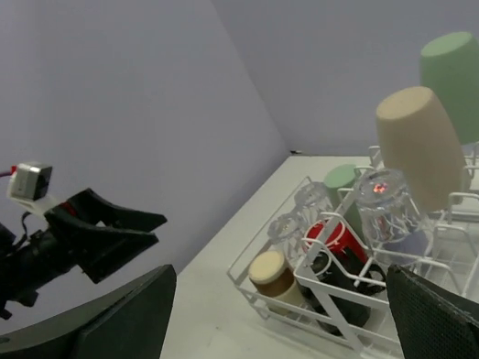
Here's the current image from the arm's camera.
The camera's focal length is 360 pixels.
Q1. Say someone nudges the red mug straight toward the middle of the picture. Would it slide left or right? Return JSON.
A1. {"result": "left"}

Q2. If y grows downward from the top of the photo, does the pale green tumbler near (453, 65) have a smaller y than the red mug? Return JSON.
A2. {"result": "yes"}

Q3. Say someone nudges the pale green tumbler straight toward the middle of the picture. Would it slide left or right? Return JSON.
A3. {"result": "left"}

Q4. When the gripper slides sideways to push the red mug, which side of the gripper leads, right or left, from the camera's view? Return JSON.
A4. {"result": "right"}

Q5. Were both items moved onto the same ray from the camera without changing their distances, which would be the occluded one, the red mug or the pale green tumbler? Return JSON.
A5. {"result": "the red mug"}

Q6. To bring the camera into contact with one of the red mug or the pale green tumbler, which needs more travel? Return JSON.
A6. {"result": "the red mug"}

